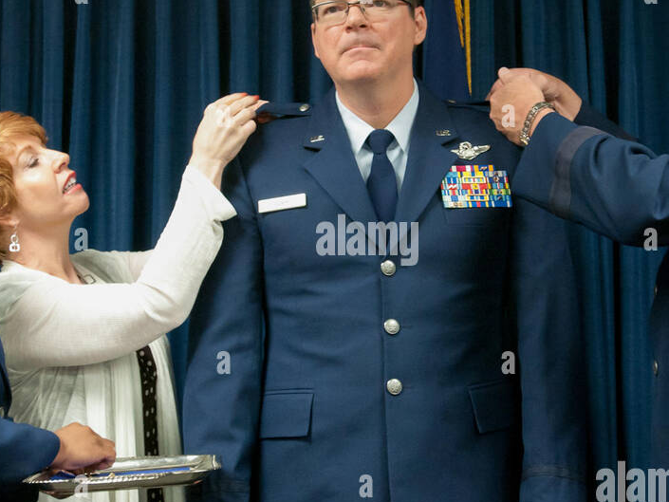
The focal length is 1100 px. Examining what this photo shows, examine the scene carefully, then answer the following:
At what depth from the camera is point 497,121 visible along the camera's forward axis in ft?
7.20

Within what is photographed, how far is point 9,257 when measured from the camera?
7.48 feet

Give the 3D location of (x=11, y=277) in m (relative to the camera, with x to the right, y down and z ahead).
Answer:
(-0.64, 0.05, 2.20)

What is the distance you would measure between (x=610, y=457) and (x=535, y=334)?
83cm

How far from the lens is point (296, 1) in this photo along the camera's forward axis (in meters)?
3.04

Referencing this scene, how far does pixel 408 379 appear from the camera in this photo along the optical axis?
82.9 inches

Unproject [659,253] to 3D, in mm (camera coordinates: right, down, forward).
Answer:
(853, 7, 2848)

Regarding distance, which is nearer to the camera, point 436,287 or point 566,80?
point 436,287

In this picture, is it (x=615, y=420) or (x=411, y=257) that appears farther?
(x=615, y=420)

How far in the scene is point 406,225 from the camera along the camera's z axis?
2.16m

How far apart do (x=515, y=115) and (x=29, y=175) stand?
100 cm

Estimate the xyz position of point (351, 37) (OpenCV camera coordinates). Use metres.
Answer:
(0.03, -0.42, 2.17)

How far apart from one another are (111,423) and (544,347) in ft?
2.84

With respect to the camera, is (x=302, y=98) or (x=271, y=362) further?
(x=302, y=98)

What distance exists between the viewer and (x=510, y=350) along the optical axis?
7.43 ft

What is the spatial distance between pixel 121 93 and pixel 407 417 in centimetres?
135

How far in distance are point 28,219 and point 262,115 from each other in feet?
1.75

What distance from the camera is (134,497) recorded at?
2.17 m

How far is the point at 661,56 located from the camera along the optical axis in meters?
2.94

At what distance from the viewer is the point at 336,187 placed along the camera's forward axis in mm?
2180

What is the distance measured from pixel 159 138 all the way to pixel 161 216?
0.69ft
